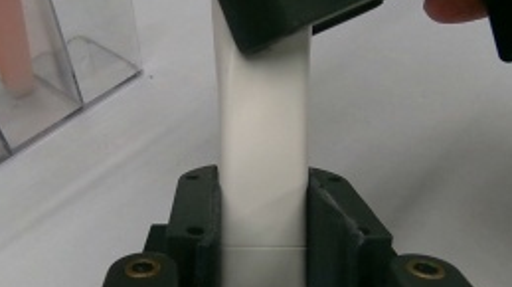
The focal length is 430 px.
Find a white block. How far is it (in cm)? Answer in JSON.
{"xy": [261, 80], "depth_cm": 9.4}
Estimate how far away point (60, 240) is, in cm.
16.5
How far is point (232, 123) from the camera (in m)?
0.094
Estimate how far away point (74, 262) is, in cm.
15.9
